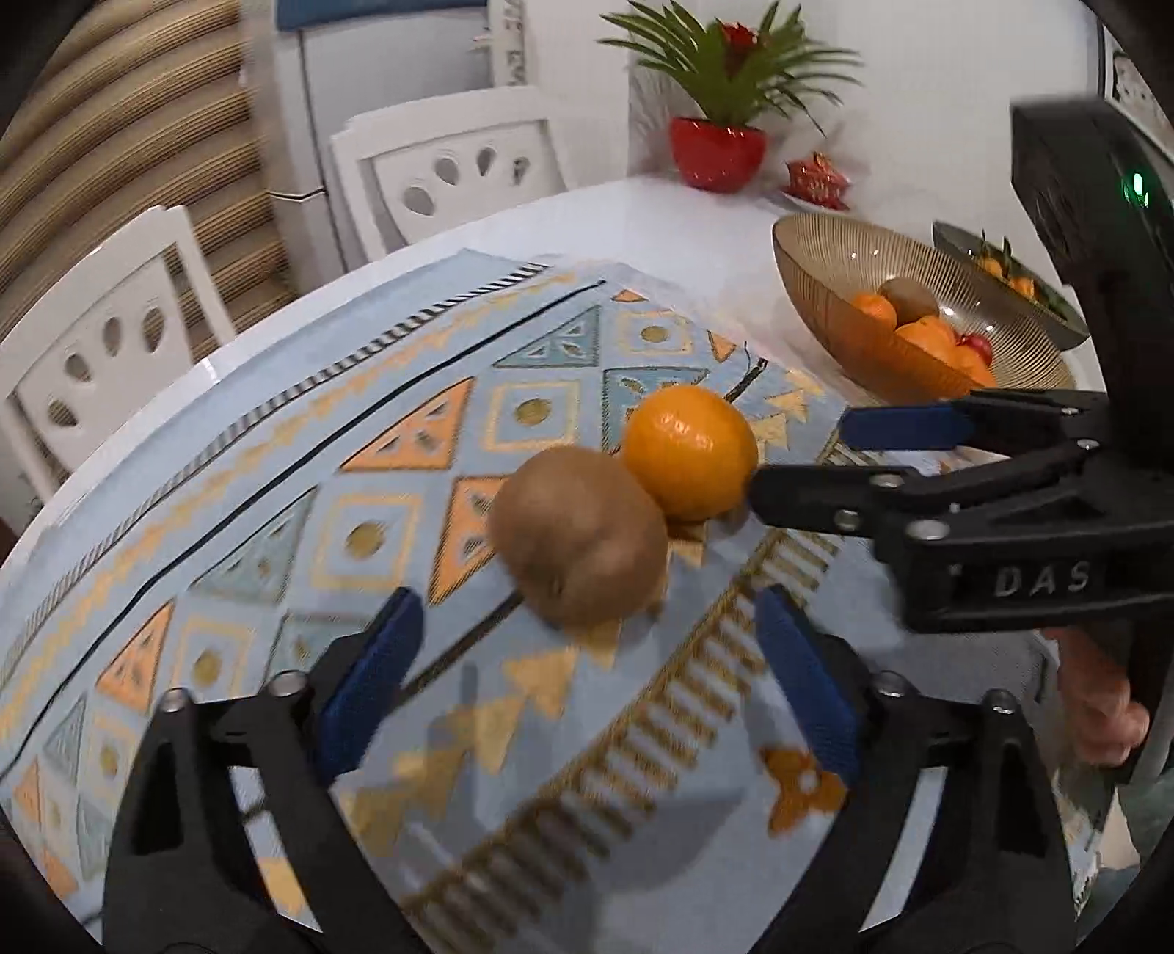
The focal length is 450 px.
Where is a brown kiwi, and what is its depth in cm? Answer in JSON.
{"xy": [580, 538], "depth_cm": 13.0}
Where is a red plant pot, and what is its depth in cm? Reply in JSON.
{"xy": [715, 157], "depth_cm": 52.5}
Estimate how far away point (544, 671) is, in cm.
14.6
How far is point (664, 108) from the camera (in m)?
0.578
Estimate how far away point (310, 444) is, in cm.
20.7
